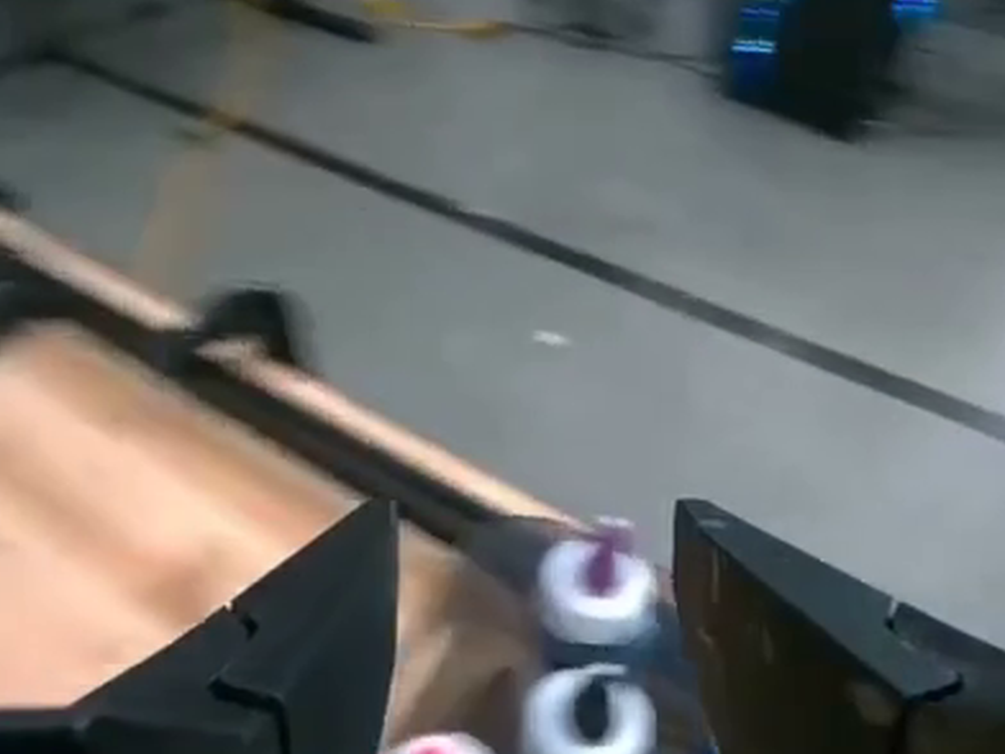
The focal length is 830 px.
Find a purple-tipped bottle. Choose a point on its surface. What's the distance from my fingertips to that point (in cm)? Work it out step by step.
Where the fingertips would meet: pixel (544, 532), depth ≈ 10.9 cm
Purple-tipped bottle: pixel (596, 580), depth ≈ 22.8 cm
Forward = object depth - fingertip depth = 22.8 - 10.9 = 11.9 cm
Right of the fingertips ≈ 2.6 cm
Down from the fingertips ≈ 3.4 cm
Straight-line distance = √(forward² + right² + down²) = √(11.9² + 2.6² + 3.4²) = 12.6 cm
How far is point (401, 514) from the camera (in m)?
0.37
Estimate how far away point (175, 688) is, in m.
0.06
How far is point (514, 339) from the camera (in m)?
1.73
